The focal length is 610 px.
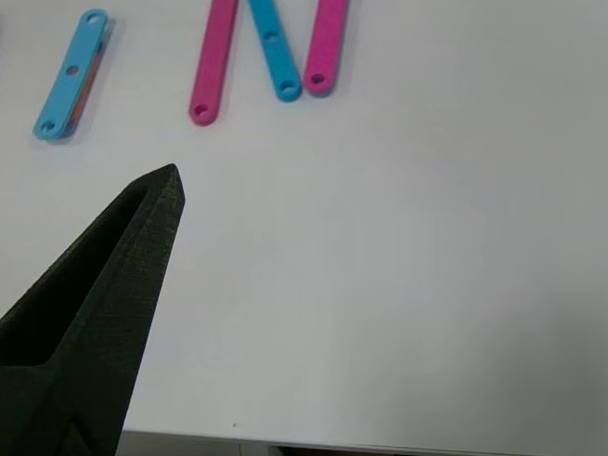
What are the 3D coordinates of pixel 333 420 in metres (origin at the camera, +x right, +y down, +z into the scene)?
(0.016, 0.095, 0.302)

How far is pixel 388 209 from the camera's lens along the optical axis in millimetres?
353

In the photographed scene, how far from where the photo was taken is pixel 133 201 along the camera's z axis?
0.378 feet

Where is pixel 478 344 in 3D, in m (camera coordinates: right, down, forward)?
(0.091, 0.060, 0.307)

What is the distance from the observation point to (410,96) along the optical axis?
15.34 inches

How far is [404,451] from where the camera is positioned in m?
0.292

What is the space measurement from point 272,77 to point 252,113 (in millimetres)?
29

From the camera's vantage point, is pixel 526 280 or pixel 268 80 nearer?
pixel 526 280

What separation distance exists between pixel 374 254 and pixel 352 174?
0.057 m

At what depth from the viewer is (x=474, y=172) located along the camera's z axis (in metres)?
0.355

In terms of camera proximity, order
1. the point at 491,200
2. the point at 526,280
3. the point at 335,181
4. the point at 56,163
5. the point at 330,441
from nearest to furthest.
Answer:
the point at 330,441
the point at 526,280
the point at 491,200
the point at 335,181
the point at 56,163

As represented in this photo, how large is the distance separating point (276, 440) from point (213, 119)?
208mm

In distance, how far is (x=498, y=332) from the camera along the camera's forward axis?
0.308 metres

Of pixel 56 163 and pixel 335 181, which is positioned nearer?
pixel 335 181

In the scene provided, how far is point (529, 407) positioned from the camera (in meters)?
0.288

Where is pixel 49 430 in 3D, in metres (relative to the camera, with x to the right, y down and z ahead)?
(-0.031, 0.025, 0.079)

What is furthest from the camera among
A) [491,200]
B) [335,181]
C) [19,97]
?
[19,97]

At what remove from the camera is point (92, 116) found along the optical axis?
42.6 centimetres

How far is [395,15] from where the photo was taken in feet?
1.398

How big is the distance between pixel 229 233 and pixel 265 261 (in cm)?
3.0

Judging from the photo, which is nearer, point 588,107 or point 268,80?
point 588,107

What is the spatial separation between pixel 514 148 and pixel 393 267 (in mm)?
109

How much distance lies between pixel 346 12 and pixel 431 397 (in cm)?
27.8
